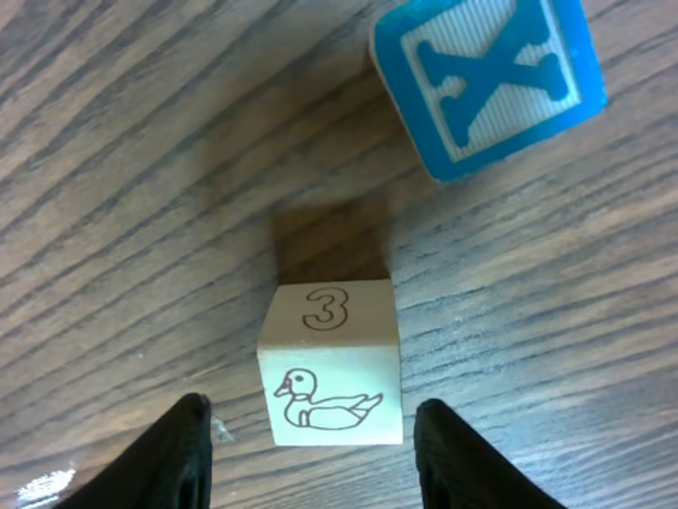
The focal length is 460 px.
The blue cube at (489, 77): how far above or below the gripper axis, as the wrist camera sees it? Use a full sentence.

The up/down offset of the blue cube at (489, 77) from the tool axis, in the tool frame, is 0.066 meters up.

If the end effector should aim straight at the pale cube at (328, 359), what in-plane move is needed? Use a full sentence.

To center the pale cube at (328, 359) on the tool axis, the gripper moves 0.001 meters right and 0.010 meters up.

Operator question: is the blue cube at (489, 77) on the right of the gripper?

Yes.

Distance the end effector must still advance to come level with the blue cube at (489, 77)? Use a full sentence.

Only counting the approach direction, the blue cube at (489, 77) is forward of the fingertip plane by 0.006 meters.

